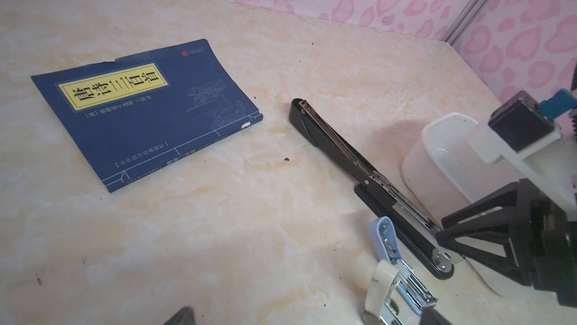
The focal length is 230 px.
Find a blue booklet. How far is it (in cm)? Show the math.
Location: (141, 109)
Edge pixels: (70, 135), (219, 63)
Span in the image = √((219 − 70)² + (135 − 63)²) = 165 px
Physical span ≈ 18.1 cm
Distance from the camera = focal length × physical span ÷ span in the image = 230 × 18.1 ÷ 165 = 25.2 cm
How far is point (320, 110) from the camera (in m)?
0.37
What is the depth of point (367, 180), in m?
0.29
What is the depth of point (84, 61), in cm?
27.5
